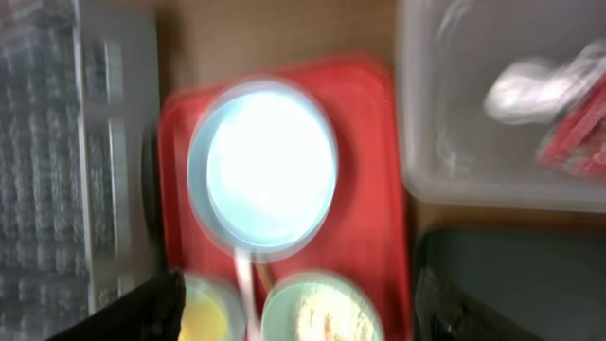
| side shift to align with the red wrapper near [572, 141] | Right by 0.209 metres. |
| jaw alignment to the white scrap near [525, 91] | Right by 0.171 metres and up by 0.029 metres. |
